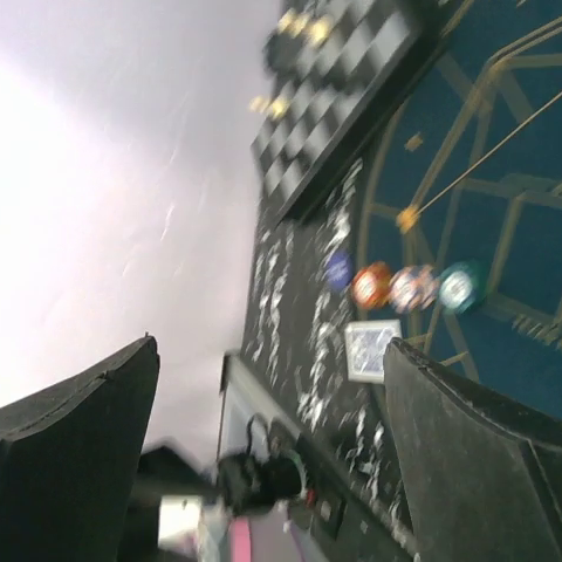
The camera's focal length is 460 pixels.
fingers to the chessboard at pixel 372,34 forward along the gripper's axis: 40.7 cm
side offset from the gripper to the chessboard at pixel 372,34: 10.1 cm to the right
